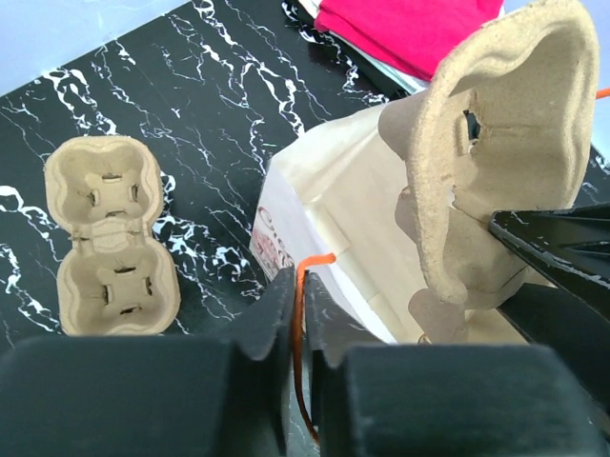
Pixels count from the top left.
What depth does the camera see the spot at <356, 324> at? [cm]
9.0 centimetres

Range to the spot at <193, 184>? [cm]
46.7 centimetres

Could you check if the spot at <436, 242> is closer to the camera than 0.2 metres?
yes

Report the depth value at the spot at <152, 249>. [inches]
14.9 inches

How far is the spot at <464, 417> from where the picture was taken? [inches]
1.2 inches

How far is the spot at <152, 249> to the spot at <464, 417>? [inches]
15.2 inches

